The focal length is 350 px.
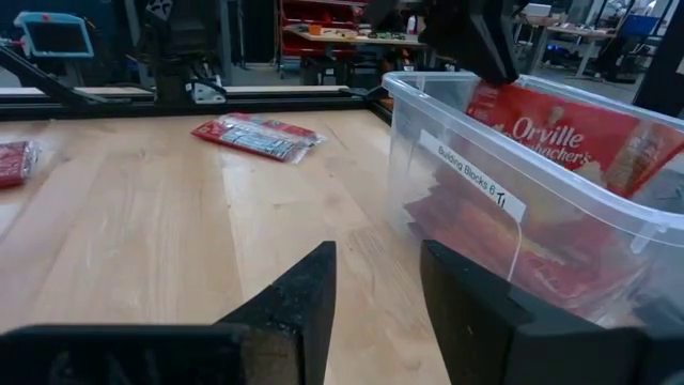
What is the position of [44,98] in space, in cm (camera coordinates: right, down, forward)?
(-46.3, -14.7, 53.1)

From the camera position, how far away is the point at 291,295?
69 millimetres

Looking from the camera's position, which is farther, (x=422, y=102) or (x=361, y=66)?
(x=361, y=66)

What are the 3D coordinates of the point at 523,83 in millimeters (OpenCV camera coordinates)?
(186, -114, 357)

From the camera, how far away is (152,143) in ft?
1.59

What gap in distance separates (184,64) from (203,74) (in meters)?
0.04

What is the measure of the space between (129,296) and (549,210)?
0.28 m

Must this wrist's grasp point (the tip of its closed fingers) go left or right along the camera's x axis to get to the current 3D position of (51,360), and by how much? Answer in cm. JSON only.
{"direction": "left", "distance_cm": 4.1}

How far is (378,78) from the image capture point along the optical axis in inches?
117.24

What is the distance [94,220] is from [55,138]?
0.23 metres

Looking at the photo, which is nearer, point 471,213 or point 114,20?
point 471,213

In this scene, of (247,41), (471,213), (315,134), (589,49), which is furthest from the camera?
(589,49)

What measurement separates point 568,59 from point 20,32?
615.3cm

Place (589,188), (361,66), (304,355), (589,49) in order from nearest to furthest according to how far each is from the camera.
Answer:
(304,355), (589,188), (361,66), (589,49)

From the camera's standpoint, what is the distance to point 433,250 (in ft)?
0.32

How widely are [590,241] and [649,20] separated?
21.866 feet

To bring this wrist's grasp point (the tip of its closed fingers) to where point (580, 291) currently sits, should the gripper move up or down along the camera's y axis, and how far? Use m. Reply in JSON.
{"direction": "down", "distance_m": 0.029}

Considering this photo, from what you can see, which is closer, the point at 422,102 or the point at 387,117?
the point at 422,102

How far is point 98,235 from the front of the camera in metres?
0.31

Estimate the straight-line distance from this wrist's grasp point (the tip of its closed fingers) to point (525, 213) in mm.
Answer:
119

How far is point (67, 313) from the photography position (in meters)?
0.24

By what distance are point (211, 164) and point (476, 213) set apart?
34.1 cm

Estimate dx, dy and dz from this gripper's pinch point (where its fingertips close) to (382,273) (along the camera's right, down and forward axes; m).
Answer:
(0.023, 0.050, 0.193)

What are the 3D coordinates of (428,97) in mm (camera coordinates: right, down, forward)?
(61, -70, 252)

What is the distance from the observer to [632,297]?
163 millimetres

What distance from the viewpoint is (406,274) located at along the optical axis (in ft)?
0.99

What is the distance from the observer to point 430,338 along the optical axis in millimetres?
248
